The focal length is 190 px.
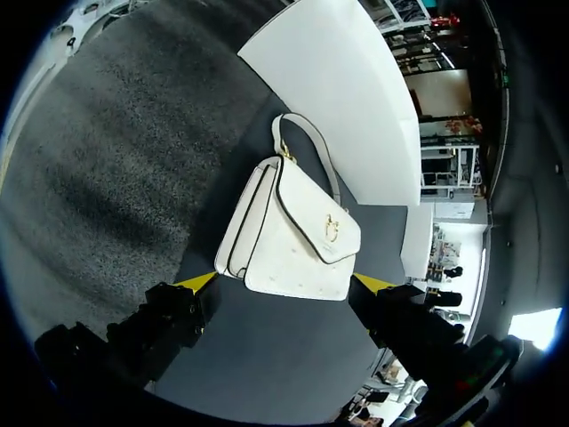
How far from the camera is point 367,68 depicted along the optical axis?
0.476 feet

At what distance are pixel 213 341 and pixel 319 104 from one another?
0.34 metres

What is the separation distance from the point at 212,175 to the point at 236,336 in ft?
0.68

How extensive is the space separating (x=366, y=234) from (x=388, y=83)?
1.225 feet

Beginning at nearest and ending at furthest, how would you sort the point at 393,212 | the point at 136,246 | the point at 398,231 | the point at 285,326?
the point at 136,246 → the point at 285,326 → the point at 393,212 → the point at 398,231

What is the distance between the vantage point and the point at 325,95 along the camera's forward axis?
7.98 inches

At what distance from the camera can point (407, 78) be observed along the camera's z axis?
2.57 metres

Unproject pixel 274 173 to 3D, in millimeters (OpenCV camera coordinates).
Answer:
(-10, -37, 179)

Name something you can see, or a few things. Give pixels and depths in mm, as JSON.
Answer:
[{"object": "bag", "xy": [293, 236], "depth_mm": 184}]

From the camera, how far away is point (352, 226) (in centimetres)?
26.9

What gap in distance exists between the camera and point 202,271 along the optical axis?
0.599 feet

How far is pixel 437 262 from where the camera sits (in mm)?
3935

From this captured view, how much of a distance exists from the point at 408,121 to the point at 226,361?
612mm

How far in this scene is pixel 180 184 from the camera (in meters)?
0.17

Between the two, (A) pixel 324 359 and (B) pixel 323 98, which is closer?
(B) pixel 323 98

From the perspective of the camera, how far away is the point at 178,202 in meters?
0.17

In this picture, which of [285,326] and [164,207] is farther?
[285,326]

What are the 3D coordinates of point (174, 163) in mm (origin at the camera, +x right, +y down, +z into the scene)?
(-108, -48, 159)
